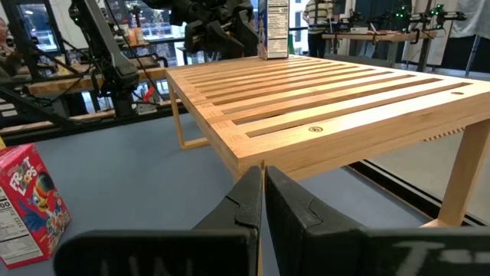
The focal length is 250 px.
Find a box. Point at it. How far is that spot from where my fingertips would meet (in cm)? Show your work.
Where the fingertips would meet: at (266, 179), depth ≈ 10.9 cm
Box: at (34, 215), depth ≈ 28.4 cm
Ahead = object depth - fingertip depth = 28.4 - 10.9 = 17.5 cm
Right of the fingertips ≈ -25.1 cm
Down from the fingertips ≈ 7.1 cm
Straight-line distance = sqrt(ahead^2 + right^2 + down^2) = sqrt(17.5^2 + (-25.1)^2 + 7.1^2) = 31.4 cm
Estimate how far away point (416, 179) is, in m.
0.405
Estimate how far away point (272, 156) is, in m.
0.127
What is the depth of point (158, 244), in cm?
3.3
